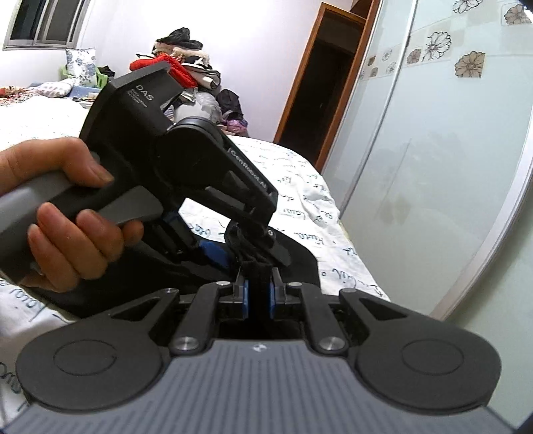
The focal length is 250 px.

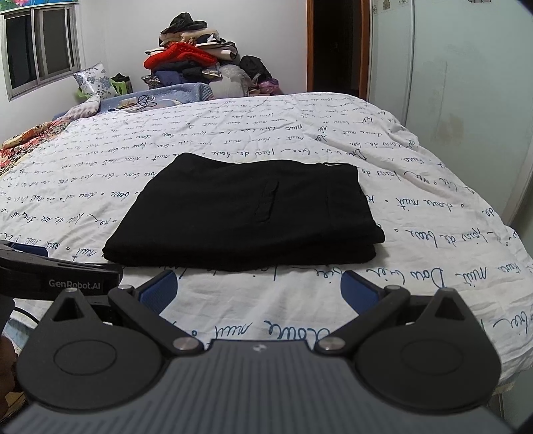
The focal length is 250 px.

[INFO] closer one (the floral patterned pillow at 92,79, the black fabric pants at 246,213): The black fabric pants
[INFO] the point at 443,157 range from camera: 2.2 ft
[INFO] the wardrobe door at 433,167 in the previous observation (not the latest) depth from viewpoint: 1.6 ft
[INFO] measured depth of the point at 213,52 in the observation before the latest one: 7.6 ft
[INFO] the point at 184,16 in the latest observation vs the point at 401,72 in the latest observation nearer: The point at 401,72 in the latest observation
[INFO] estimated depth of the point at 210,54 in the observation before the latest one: 7.6 ft
